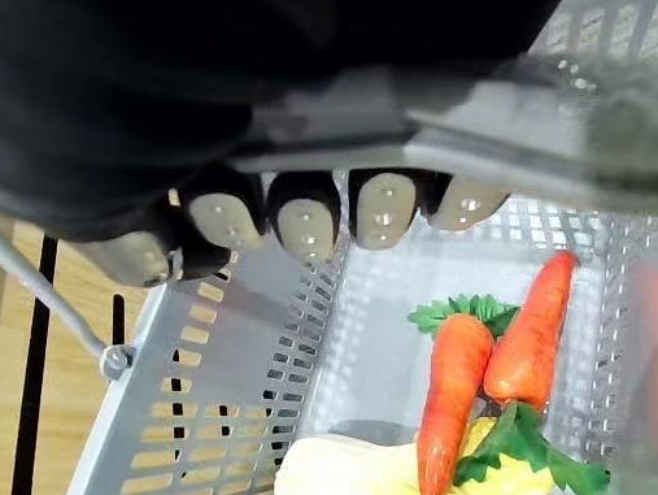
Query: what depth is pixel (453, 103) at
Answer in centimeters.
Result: roughly 6.2 cm
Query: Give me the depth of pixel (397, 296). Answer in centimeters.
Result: roughly 33.6 cm
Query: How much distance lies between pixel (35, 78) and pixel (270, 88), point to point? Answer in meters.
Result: roughly 0.031 m
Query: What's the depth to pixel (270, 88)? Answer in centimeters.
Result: roughly 6.1 cm
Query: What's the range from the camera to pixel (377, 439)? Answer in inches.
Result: roughly 11.8 in
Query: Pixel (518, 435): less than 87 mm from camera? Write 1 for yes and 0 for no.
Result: 0
